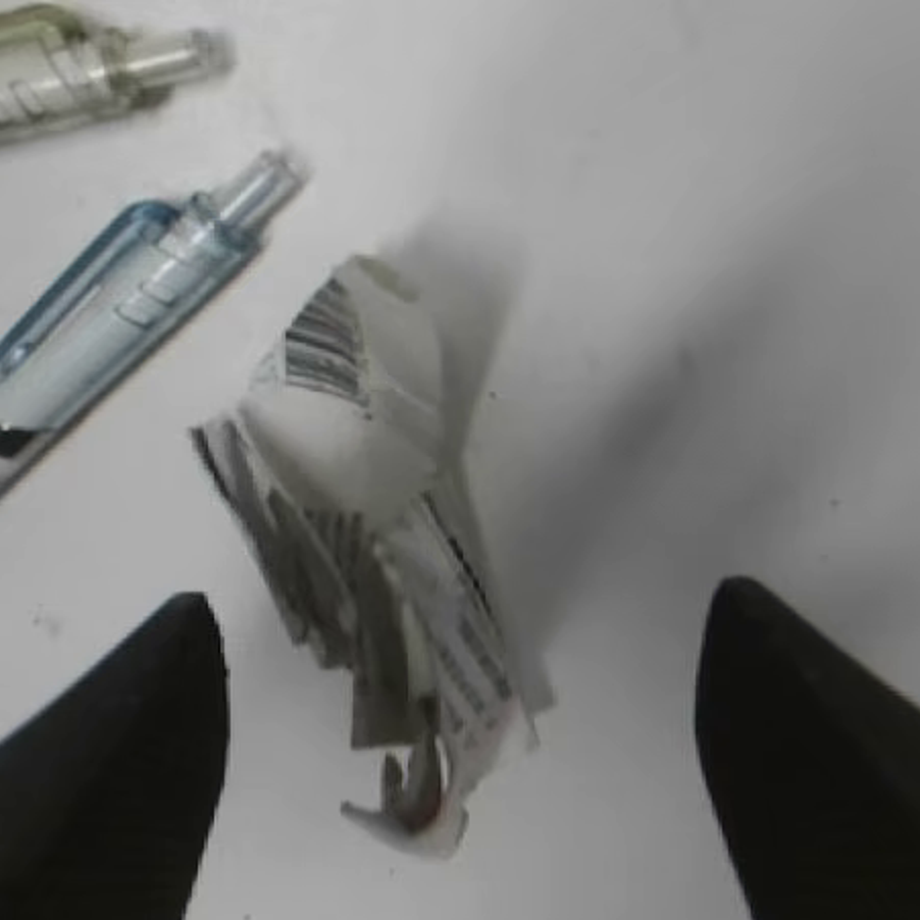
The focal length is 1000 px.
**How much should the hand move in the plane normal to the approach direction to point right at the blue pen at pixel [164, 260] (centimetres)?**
4.1 cm to the left, 4.0 cm up

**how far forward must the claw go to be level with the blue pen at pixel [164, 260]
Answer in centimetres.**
3.9 cm

